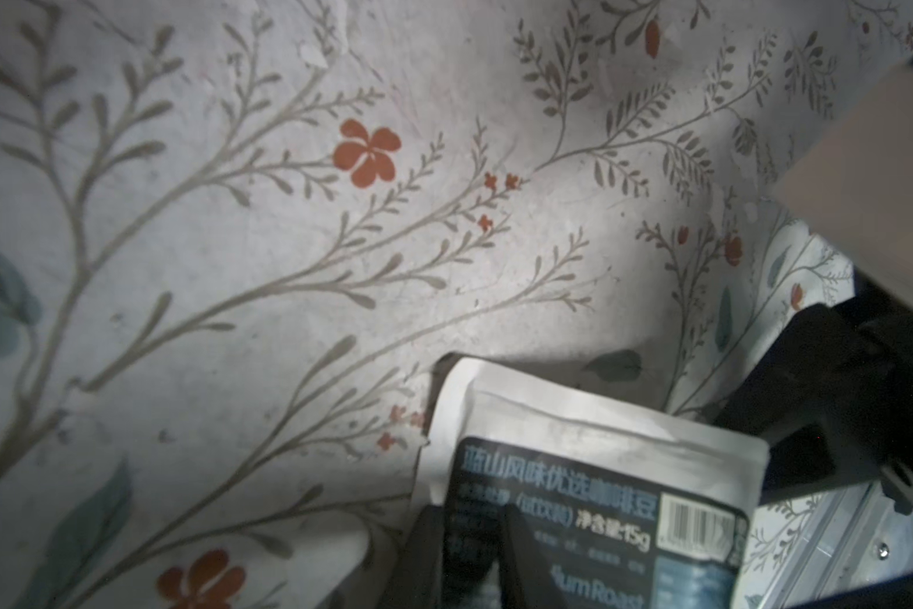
Q1. need to line the fingers up with the grey-blue pouch @ (604,496), which way, left or right?
A) right
B) left
A1. A

